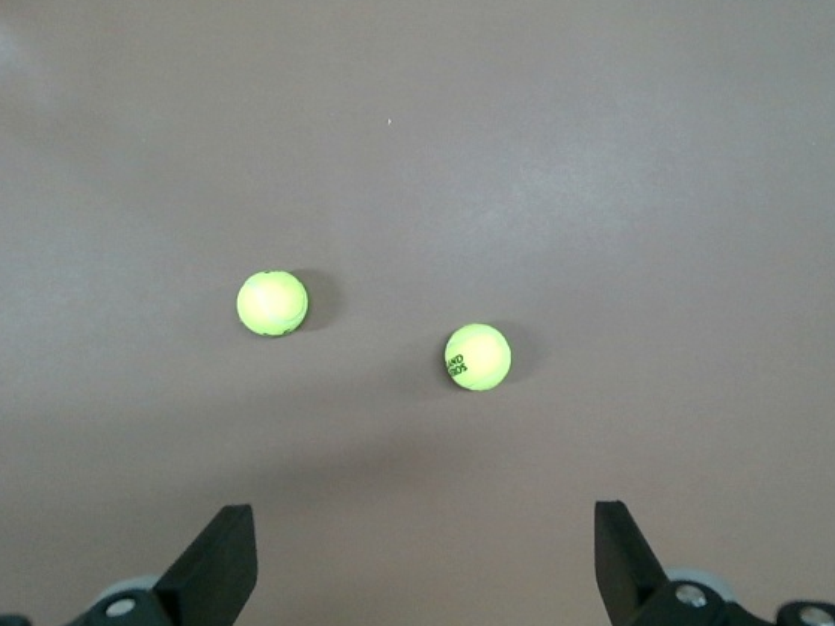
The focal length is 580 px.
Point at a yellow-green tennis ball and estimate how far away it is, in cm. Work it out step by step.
Position in the image: (478, 351)
Edges: (477, 324), (477, 390)
Span in pixels = 390 - 324 = 66 px
True span: about 6.5 cm
Distance from the camera = focal length * true span / span in pixels = 580 * 6.5 / 66 = 57.1 cm
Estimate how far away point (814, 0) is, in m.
0.60
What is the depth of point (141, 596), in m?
0.10
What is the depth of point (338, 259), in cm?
61.9
